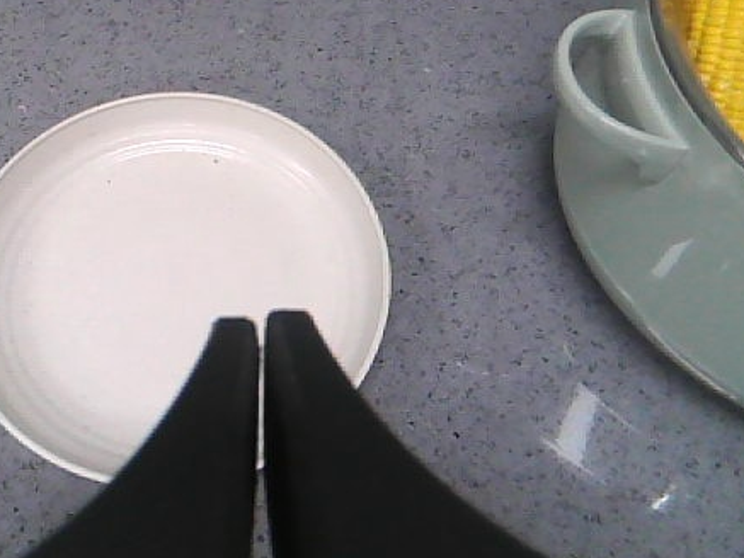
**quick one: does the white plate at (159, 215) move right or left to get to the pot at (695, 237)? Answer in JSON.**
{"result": "right"}

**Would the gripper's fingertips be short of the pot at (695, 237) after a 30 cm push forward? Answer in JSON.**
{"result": false}

